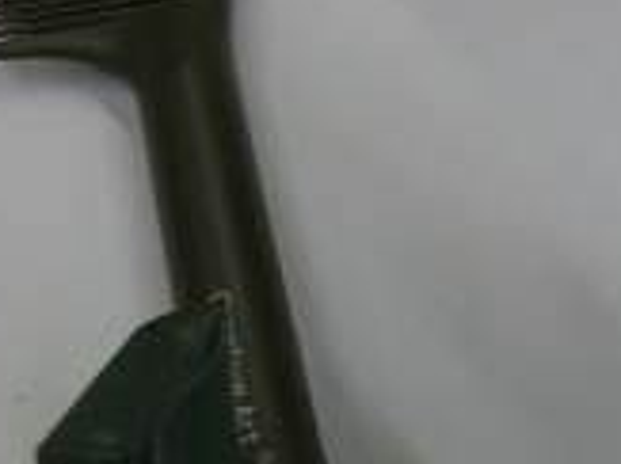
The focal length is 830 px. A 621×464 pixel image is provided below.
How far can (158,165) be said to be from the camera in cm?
15.0

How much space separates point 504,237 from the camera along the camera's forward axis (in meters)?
0.157

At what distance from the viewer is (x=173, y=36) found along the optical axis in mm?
157

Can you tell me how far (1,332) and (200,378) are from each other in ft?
0.244

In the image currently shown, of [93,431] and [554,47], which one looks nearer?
[93,431]

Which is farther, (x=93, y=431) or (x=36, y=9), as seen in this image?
(x=36, y=9)

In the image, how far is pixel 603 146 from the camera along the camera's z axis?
167mm

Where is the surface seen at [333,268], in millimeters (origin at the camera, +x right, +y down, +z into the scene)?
(5, 7, 153)

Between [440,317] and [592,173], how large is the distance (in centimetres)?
4.5

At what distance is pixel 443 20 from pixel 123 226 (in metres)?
0.079

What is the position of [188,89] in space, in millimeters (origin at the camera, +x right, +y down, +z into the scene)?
(-21, -25, 151)

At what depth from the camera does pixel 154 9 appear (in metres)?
0.161

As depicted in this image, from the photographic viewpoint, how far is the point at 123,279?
15.1 cm

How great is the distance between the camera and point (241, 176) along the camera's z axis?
0.480ft

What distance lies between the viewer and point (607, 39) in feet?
0.584

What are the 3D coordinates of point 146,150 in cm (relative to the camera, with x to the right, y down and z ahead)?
(-2.9, -1.4, 15.3)

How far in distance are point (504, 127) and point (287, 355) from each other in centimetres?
6.9

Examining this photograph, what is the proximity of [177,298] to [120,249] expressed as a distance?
0.019m

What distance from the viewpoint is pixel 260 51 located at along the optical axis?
0.565 ft

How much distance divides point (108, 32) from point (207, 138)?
0.029 metres

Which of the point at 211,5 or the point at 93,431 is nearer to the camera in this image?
the point at 93,431
